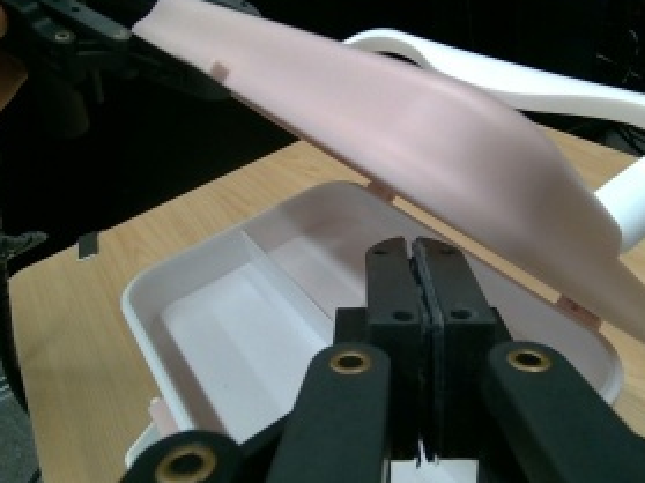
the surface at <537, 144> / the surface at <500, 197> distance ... 15 mm.
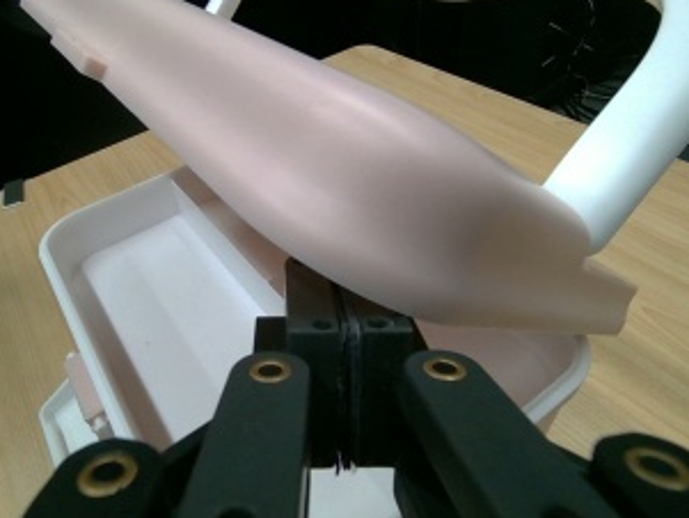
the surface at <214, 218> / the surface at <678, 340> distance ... 303 mm.
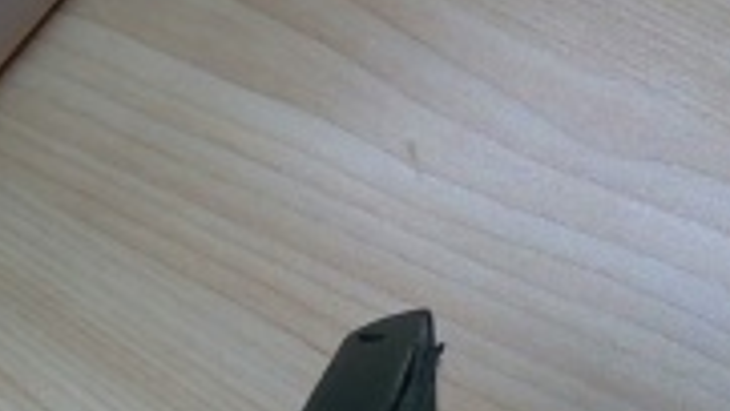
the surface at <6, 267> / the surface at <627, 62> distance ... 140 mm.
